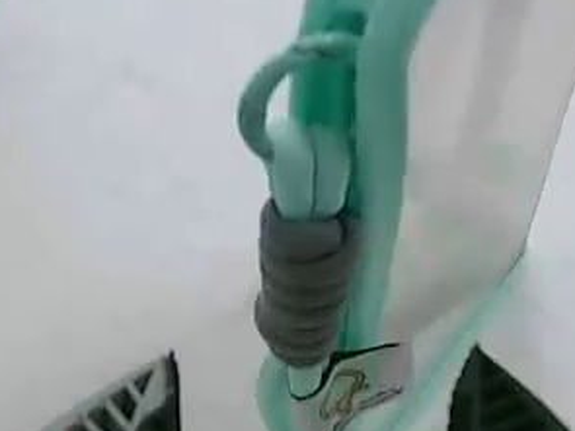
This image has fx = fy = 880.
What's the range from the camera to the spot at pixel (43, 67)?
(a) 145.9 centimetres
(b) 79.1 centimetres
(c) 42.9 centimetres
c

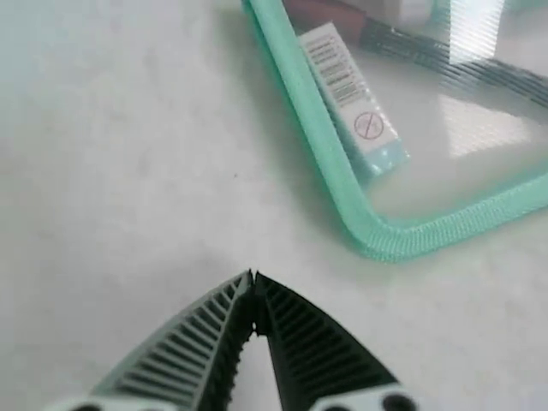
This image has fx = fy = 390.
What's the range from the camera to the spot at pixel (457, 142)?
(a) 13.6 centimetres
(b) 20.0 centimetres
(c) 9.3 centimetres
b

